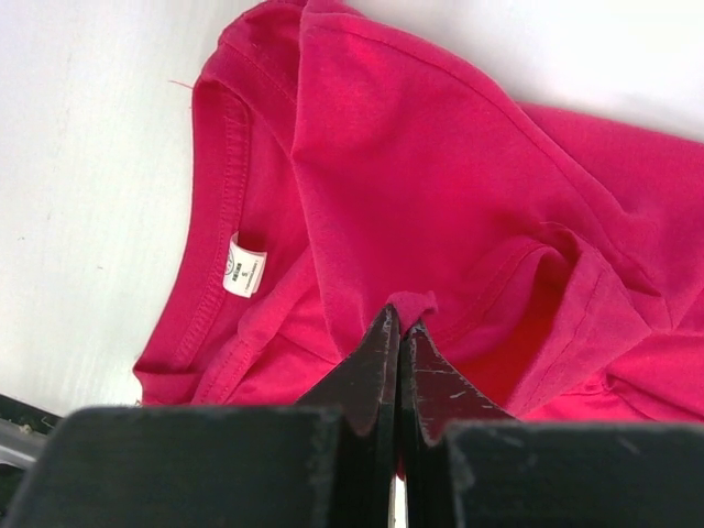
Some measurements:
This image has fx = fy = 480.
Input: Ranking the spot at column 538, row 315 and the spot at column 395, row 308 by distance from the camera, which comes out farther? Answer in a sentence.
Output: The farther one is the spot at column 538, row 315.
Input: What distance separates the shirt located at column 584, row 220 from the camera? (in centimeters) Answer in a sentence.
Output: The depth is 22.1 cm.
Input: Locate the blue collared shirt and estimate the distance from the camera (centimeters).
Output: I don't see a blue collared shirt.
